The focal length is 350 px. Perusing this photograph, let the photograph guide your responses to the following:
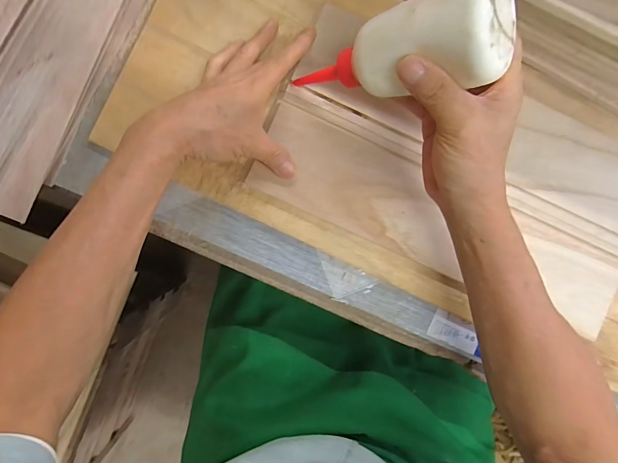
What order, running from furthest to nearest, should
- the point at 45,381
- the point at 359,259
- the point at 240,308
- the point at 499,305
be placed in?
1. the point at 240,308
2. the point at 359,259
3. the point at 499,305
4. the point at 45,381

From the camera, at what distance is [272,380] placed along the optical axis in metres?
0.391

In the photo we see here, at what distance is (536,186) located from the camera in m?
0.350

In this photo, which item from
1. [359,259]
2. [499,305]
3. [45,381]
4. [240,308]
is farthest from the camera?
[240,308]

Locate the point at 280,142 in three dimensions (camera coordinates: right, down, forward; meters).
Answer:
(-0.027, -0.084, 0.329)

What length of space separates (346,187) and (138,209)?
0.182m

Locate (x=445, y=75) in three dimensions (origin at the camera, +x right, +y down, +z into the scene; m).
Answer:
(0.087, -0.100, 0.225)

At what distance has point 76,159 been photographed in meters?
0.335

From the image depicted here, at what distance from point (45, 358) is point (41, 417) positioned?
37mm

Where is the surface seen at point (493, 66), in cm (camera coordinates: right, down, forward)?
(11.0, -9.9, 21.2)

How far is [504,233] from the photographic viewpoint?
25.3 centimetres

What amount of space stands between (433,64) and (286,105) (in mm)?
148

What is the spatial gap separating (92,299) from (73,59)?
206mm

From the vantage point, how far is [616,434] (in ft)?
0.832

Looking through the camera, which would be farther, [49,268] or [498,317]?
[498,317]

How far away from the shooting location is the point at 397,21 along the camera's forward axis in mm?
221

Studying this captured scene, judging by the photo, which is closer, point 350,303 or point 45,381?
point 45,381

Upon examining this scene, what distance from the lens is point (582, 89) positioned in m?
0.362

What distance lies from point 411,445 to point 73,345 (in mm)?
336

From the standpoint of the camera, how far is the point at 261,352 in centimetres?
40.0

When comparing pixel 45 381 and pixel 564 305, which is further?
pixel 564 305

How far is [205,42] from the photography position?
1.086 ft

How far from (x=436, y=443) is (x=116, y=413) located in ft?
2.634
